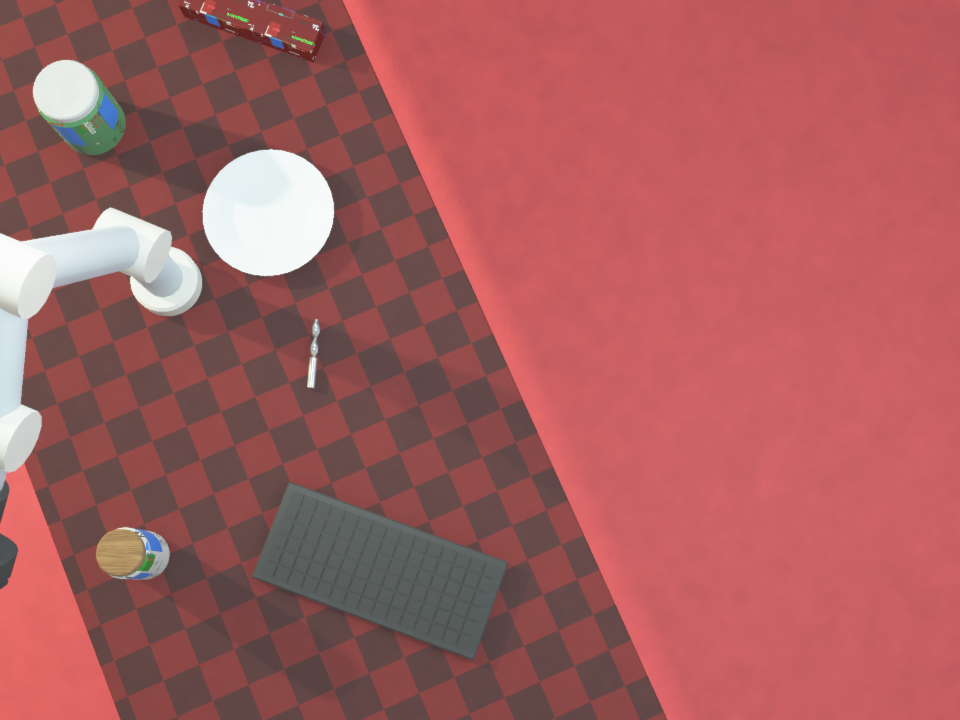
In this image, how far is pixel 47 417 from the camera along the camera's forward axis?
64.22 inches

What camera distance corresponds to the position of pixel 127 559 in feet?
4.84

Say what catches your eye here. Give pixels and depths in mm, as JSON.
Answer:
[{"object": "keyboard", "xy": [380, 570], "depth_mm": 1582}]

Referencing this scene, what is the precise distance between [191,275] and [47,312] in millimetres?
205

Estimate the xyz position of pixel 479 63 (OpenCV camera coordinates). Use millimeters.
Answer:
(-1, -600, 2513)

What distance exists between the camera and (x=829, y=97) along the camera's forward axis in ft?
8.21

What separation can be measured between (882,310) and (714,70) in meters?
0.59

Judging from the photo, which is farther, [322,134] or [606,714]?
[322,134]

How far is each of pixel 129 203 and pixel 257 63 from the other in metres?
0.26

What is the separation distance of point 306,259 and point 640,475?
95.8 cm

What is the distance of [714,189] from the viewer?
2466 millimetres

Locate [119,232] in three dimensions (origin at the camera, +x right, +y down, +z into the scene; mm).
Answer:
(-408, -144, 1407)

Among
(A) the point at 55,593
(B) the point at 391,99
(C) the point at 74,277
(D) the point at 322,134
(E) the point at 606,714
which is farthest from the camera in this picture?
(B) the point at 391,99

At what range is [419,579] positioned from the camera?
1.58 meters

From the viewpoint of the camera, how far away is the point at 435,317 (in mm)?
1657

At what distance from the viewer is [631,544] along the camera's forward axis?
2340mm

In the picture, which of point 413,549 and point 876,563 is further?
point 876,563

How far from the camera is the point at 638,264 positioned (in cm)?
243.8
